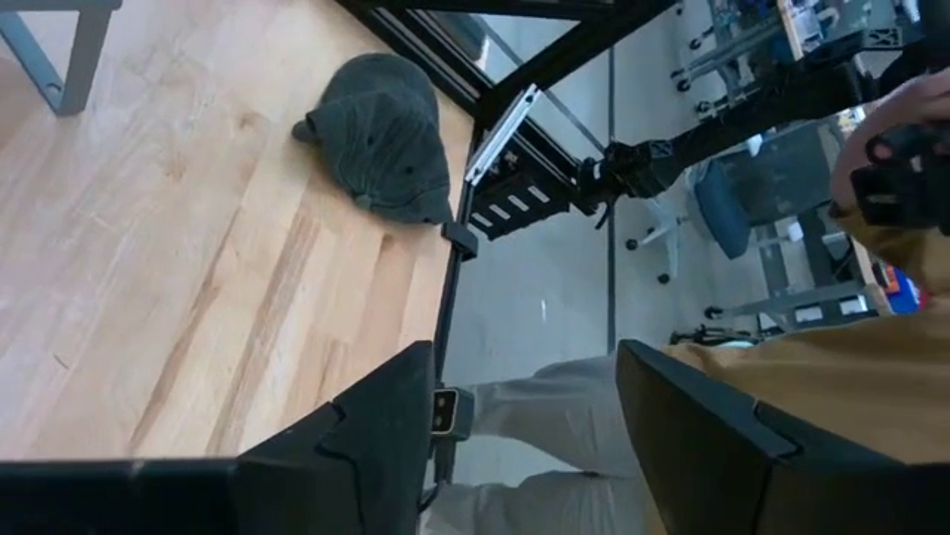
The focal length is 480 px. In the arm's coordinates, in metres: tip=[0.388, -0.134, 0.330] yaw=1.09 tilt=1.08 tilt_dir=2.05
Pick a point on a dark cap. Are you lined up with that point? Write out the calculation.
Dark cap: pixel (371, 125)
Going straight down, the gripper lands at: (130, 455)
Offset right in the image: about 0.111 m
Offset up in the image: about 0.323 m
Image right, in the arm's axes = (cos(yaw), sin(yaw)) = (cos(1.09), sin(1.09)) = (0.462, 0.887)
Image up, in the arm's axes = (-sin(yaw), cos(yaw)) = (-0.887, 0.462)
Move = offset right * image right + offset up * image up = 0.111 * (0.462, 0.887) + 0.323 * (-0.887, 0.462) = (-0.235, 0.248) m
Target = tip + move = (0.388, -0.134) + (-0.235, 0.248) = (0.153, 0.114) m
Length of the move = sqrt((-0.235)^2 + 0.248^2) = 0.342 m
Lined up (within 0.02 m)? 0.342 >= 0.02, so no
